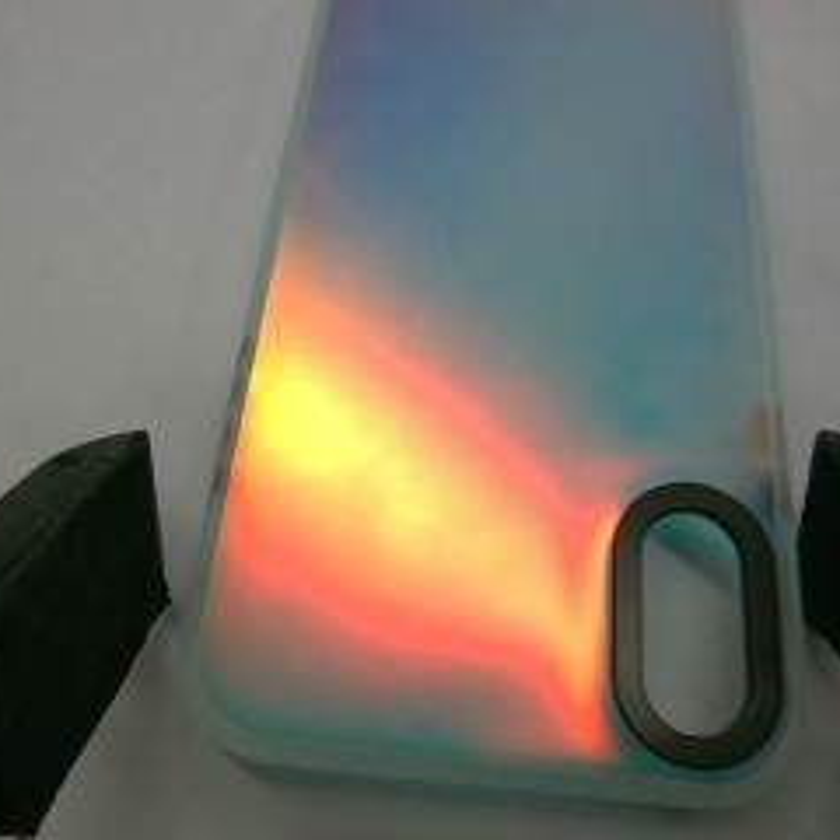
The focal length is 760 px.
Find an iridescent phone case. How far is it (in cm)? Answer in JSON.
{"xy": [509, 362], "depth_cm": 11.6}
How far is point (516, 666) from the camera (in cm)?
9.7
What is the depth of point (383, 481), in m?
0.108
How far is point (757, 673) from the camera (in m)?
0.095
